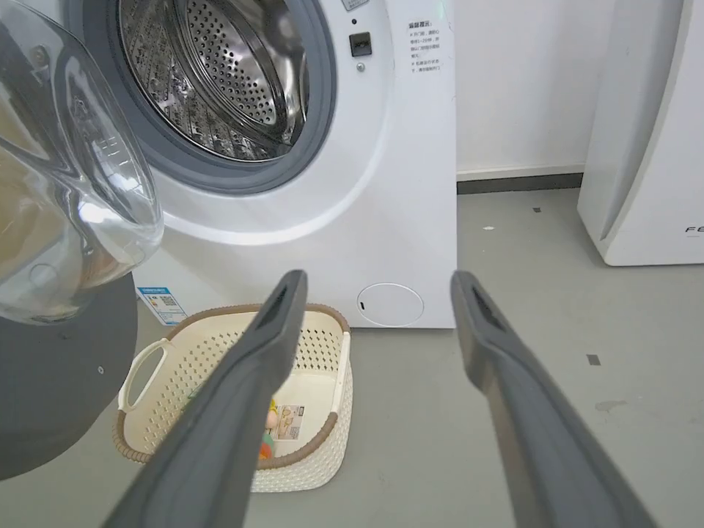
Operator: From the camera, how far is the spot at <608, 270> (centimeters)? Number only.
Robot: 69
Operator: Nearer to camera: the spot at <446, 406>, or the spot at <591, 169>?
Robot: spot at <446, 406>
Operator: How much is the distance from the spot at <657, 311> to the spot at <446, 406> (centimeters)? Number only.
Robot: 42
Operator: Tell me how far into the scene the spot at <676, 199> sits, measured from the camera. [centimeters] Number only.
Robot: 56
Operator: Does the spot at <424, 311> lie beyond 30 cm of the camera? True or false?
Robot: true
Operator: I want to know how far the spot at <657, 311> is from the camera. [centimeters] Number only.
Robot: 60
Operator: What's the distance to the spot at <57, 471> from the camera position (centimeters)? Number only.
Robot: 60
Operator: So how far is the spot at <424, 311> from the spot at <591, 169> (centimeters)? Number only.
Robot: 48
